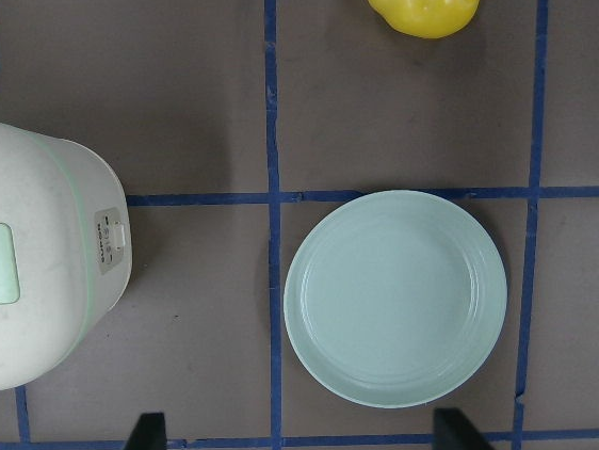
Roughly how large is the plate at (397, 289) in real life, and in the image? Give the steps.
Actual size ≈ 20.4 cm
Edges: (284, 299), (505, 299)
Size in the image = 505 − 284 = 221 px
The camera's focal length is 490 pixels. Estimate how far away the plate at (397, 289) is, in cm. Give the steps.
Distance = focal length × actual size ÷ size in the image = 490 × 20.4 ÷ 221 = 45.2 cm
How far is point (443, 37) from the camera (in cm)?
43.0
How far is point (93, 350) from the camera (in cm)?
47.0
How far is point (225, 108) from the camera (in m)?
0.438
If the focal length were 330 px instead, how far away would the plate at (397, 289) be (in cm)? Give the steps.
Distance = focal length × actual size ÷ size in the image = 330 × 20.4 ÷ 221 = 30.5 cm
